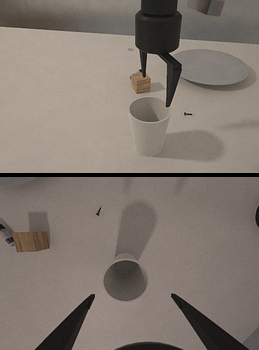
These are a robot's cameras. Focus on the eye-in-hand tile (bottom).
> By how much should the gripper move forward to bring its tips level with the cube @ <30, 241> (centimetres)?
That'd be 9 centimetres.
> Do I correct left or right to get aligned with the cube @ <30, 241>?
Confirmed: left.
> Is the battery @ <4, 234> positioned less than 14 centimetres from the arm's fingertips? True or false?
False
